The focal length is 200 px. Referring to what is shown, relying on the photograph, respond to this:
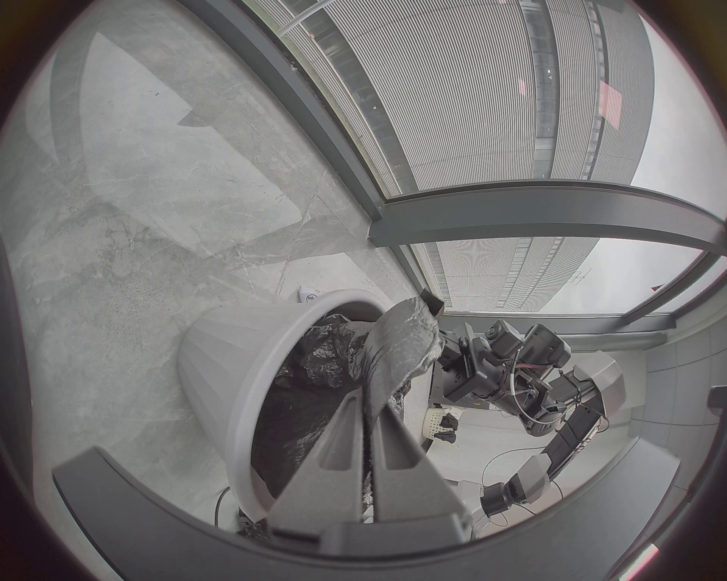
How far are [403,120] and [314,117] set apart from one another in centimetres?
21.5

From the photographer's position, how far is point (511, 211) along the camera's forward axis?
0.437 meters

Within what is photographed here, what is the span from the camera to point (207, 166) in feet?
0.676

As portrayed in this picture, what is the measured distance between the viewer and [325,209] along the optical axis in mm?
443

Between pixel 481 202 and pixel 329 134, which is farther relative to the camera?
pixel 481 202

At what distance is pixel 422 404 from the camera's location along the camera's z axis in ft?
5.046

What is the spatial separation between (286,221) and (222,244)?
13.5 cm

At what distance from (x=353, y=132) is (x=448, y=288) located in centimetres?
110.1

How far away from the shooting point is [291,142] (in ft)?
1.100

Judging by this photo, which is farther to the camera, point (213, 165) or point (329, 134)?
point (329, 134)

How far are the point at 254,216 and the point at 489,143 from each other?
580 mm

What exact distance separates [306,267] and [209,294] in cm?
20.1

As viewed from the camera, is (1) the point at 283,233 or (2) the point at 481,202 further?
(2) the point at 481,202

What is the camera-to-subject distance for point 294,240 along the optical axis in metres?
0.369

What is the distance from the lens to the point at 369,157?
1.639 feet

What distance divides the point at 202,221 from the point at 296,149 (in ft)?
0.843

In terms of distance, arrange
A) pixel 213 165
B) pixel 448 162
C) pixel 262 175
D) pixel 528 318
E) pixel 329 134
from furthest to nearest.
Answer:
pixel 528 318 > pixel 448 162 > pixel 329 134 > pixel 262 175 > pixel 213 165

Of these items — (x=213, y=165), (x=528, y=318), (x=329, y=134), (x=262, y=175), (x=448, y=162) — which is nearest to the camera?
(x=213, y=165)

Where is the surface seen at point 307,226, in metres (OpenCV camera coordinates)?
(-0.119, -0.140, 0.396)

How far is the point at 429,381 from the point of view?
5.574 ft

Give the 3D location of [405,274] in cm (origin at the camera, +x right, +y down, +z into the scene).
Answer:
(20.8, -8.6, 94.7)

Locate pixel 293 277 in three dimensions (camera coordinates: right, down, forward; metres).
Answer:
(-0.137, -0.028, 0.371)

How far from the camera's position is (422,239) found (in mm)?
569
